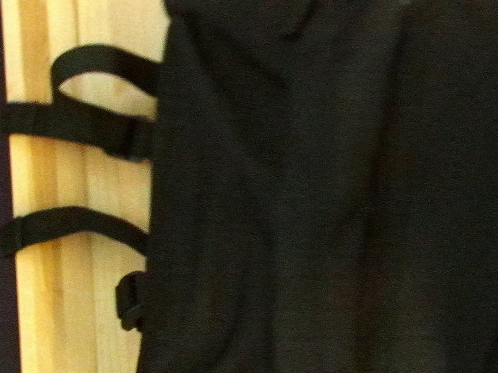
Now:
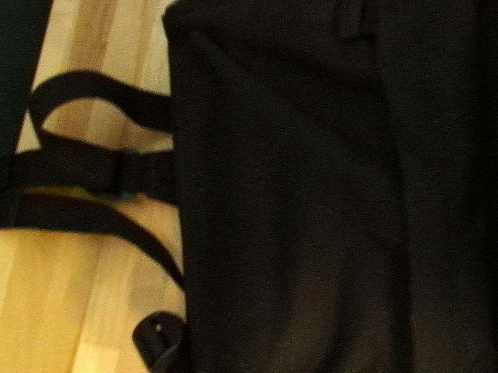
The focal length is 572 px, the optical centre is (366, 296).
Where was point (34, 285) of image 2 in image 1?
[55, 346]
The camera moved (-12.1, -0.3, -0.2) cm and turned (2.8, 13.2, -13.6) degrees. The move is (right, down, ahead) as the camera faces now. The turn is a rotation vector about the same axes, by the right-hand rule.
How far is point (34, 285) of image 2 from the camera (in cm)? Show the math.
Same point in image 1: (55, 346)
Lens distortion: small
With the camera's turn undone = (55, 346) rotated by (-2.8, -13.2, 13.6) degrees = (-152, 280)
Parallax in x = -152 - 34 = -186 px
Pixels from centre = -152 - 366 = -518 px
Depth = (focal length * move right - pixels from centre * move ahead) / parallax = (572 * (-12.1) - (-518) * (-0.2)) / (-186) = (-6921.2 - 103.6) / (-186) = -7024.8 / (-186) = 37.8 cm
